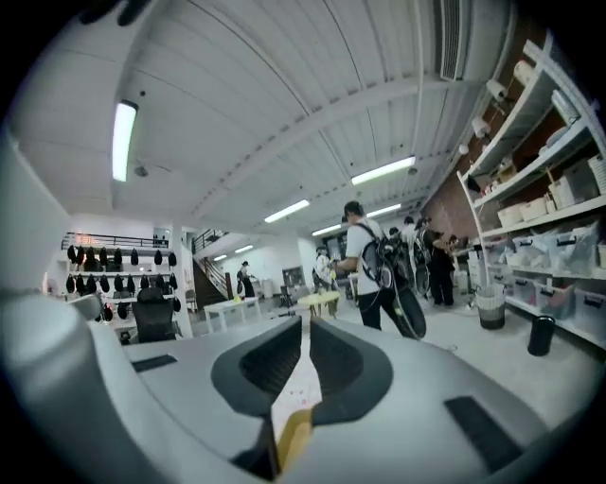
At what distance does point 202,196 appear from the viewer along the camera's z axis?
8.422ft

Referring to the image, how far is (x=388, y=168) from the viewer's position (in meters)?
2.172

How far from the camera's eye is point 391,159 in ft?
8.345

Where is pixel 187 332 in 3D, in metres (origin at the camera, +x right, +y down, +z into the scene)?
(-2.618, 1.943, 2.333)

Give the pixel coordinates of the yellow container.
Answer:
[292, 444]

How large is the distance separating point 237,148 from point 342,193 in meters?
2.810

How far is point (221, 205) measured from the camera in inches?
124.39

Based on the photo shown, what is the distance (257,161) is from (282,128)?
0.603 metres

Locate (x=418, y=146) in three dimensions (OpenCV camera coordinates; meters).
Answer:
(2.312, -2.012, 2.145)

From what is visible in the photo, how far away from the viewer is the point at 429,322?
1644mm

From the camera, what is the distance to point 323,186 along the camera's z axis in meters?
3.356

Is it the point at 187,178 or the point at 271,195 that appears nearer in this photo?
the point at 187,178

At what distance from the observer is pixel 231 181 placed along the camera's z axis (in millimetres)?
2211

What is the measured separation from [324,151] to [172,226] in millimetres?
3600

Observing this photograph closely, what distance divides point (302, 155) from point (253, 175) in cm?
97.9

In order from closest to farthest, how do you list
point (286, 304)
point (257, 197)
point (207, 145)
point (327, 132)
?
1. point (207, 145)
2. point (327, 132)
3. point (257, 197)
4. point (286, 304)

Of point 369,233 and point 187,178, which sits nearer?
point 369,233

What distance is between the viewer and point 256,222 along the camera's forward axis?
4.738 m
